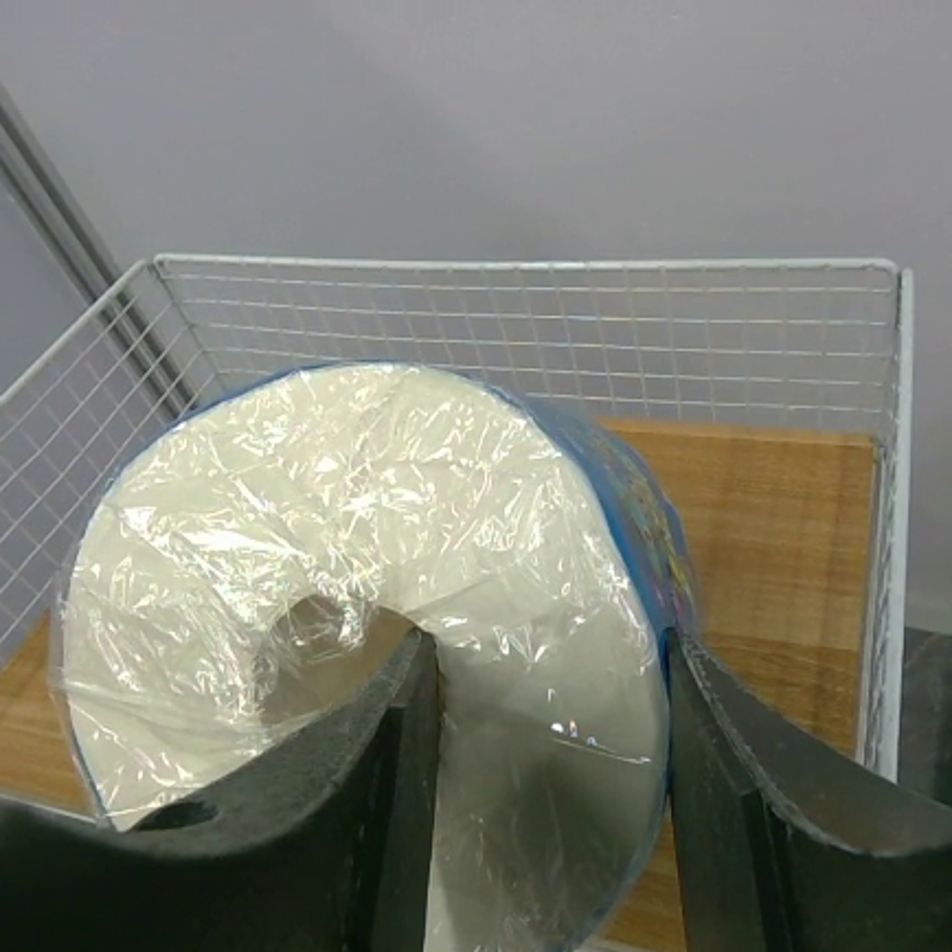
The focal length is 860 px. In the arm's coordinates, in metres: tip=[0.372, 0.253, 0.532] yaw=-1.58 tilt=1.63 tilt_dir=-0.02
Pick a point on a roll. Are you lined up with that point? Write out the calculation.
Roll: at (338, 505)
Spot straight below the gripper: (555, 647)
Offset right in the picture ~ -0.030 m
Offset up in the picture ~ 0.013 m
Picture right, in the arm's axes = (cos(yaw), sin(yaw)) = (cos(-1.58), sin(-1.58)) = (-0.009, -1.000)
Picture up, in the arm's axes = (-sin(yaw), cos(yaw)) = (1.000, -0.009)
Move = offset right * picture right + offset up * picture up = -0.030 * (-0.009, -1.000) + 0.013 * (1.000, -0.009) = (0.013, 0.030) m
New position = tip + move = (0.372, 0.253) + (0.013, 0.030) = (0.385, 0.283) m
Length of the move = sqrt(0.013**2 + 0.030**2) = 0.033 m
Lined up (within 0.02 m)? 0.033 >= 0.02, so no
